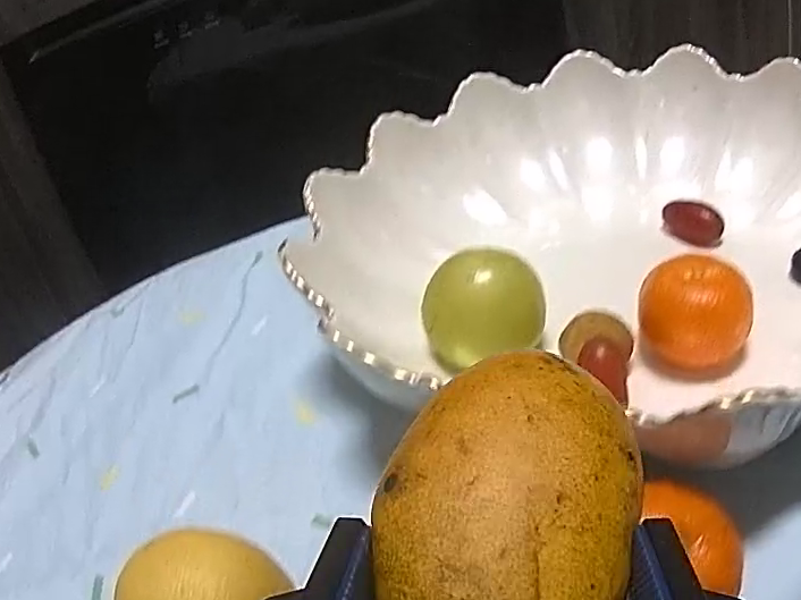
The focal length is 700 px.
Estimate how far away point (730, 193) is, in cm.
35.0
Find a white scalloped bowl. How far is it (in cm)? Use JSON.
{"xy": [563, 172], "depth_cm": 37.5}
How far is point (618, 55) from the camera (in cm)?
74.7
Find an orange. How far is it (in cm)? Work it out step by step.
Pixel: (694, 311)
Endpoints: (695, 254), (695, 373)
Size in pixels = 373 - 254 = 119 px
Real size: about 4.4 cm
Depth = focal length * real size / size in pixels = 700 * 4.4 / 119 = 25.9 cm
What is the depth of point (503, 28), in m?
0.69
